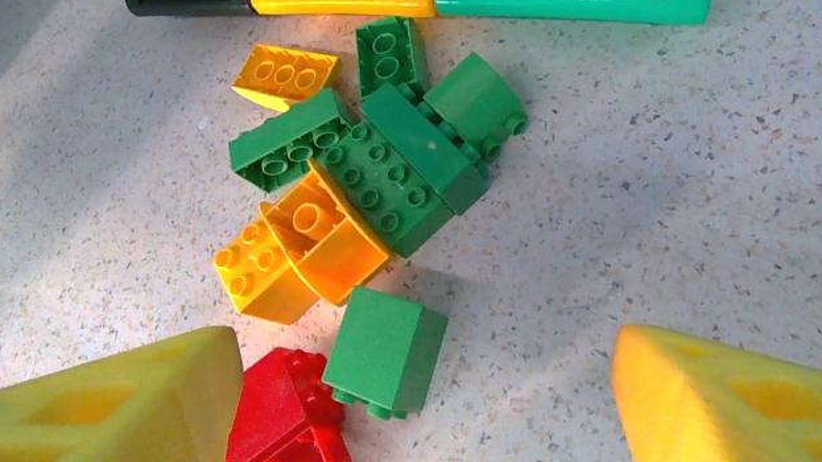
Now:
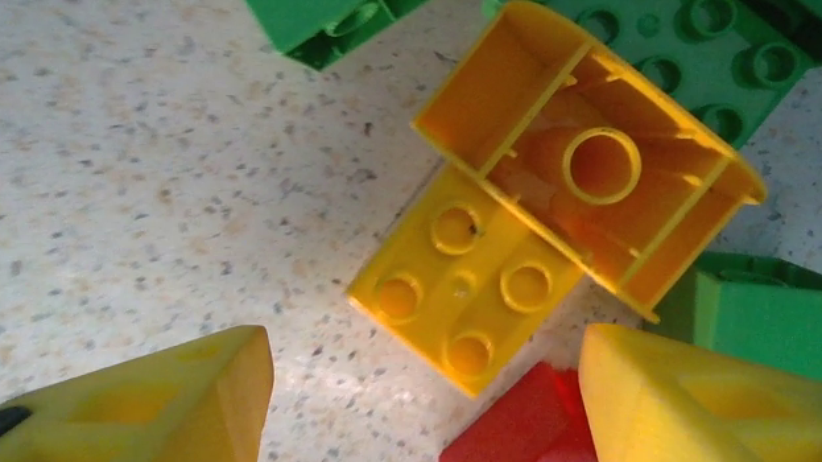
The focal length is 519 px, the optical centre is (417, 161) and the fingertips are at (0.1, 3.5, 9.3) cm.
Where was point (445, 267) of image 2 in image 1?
[242, 249]
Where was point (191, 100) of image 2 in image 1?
[219, 200]
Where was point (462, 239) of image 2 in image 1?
[250, 238]
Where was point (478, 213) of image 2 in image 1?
[258, 229]
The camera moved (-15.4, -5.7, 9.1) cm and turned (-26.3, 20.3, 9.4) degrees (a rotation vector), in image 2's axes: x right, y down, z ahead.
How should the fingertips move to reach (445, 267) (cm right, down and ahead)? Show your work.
Same point in image 1: (242, 249)
Lens distortion: small
Without the rotation = (242, 249) rotated by (26.3, -20.3, -9.4) degrees = (-9, 50)
Disparity in x = -9 - 445 = -454 px
Pixels from centre = -9 - 417 = -426 px
Depth = (focal length * move right - pixels from centre * move ahead) / disparity = (519 * (-15.4) - (-426) * 9.1) / (-454) = (-7992.6 - (-3876.6)) / (-454) = -4116 / (-454) = 9.1 cm
Right of the camera = (x - centre x) * depth / focal length = (445 - 417) * 9.1 / 519 = 0.5 cm
Down from the camera = (y - centre y) * depth / focal length = (267 - 161) * 9.1 / 519 = 1.9 cm
Offset = (right, down, depth) - fingertips = (0.5, 1.9, 9.1) - (0.1, 3.5, 9.3) = (0.4, -1.6, -0.2) cm
Would the fingertips close on that exact spot? maybe
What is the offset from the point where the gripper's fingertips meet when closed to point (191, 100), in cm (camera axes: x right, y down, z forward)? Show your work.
Same point in image 1: (219, 200)
Lens distortion: small
Without the rotation = (219, 200) rotated by (26.3, -20.3, -9.4) degrees = (-74, -9)
Disparity in x = -74 - 191 = -265 px
Pixels from centre = -74 - 417 = -491 px
Depth = (focal length * move right - pixels from centre * move ahead) / disparity = (519 * (-15.4) - (-491) * 9.1) / (-265) = (-7992.6 - (-4468.1)) / (-265) = -3524.5 / (-265) = 13.3 cm
Right of the camera = (x - centre x) * depth / focal length = (191 - 417) * 13.3 / 519 = -5.8 cm
Down from the camera = (y - centre y) * depth / focal length = (100 - 161) * 13.3 / 519 = -1.6 cm
Offset = (right, down, depth) - fingertips = (-5.8, -1.6, 13.3) - (0.1, 3.5, 9.3) = (-5.9, -5.1, 4.0) cm
Would the fingertips close on that exact spot? no
